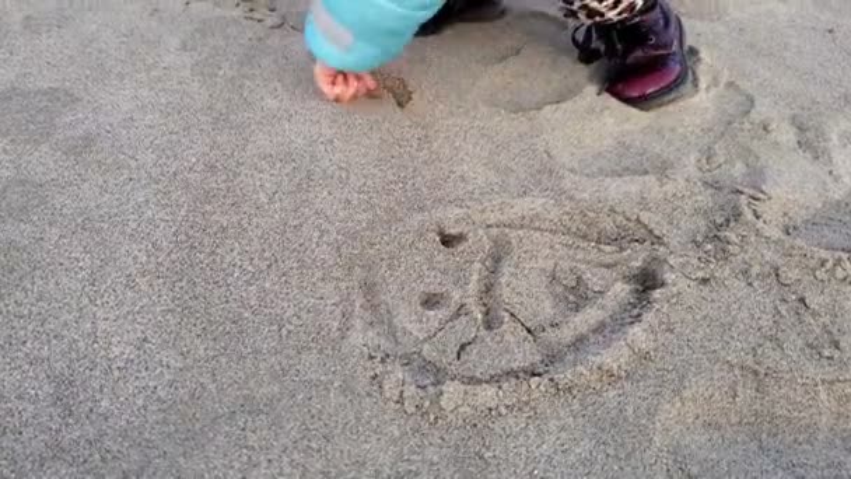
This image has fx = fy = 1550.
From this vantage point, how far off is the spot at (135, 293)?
1.38 m
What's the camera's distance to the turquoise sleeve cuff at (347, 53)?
1.56 m
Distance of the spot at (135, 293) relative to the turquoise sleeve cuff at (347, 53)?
0.35 m
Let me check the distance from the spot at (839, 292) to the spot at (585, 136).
0.32 m
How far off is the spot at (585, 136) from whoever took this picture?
1.59 m
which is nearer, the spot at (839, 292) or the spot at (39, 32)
The spot at (839, 292)
